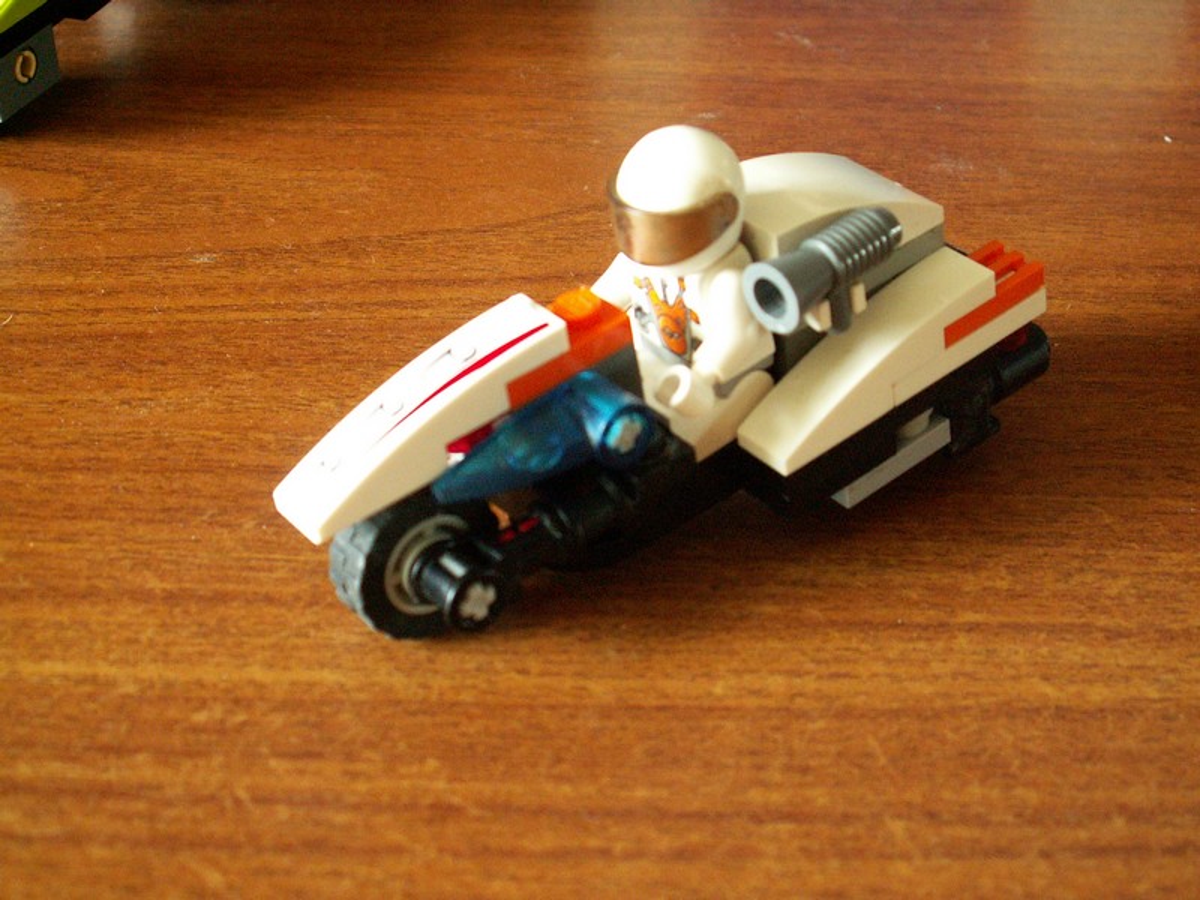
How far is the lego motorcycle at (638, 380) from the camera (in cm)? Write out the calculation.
Opposite edges: (336, 594), (1023, 253)
Real size ≈ 8.5 cm
Size in pixels = √((1023 − 336)² + (594 − 253)²) = 767 px
Focal length ≈ 2150 px
Distance = focal length × real size / size in pixels = 2150 × 8.5 / 767 = 23.8 cm
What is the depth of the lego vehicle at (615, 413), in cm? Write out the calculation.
Opposite edges: (395, 638), (888, 179)
Real size ≈ 7.4 cm
Size in pixels = √((888 − 395)² + (638 − 179)²) = 674 px
Distance = focal length × real size / size in pixels = 2150 × 7.4 / 674 = 23.6 cm
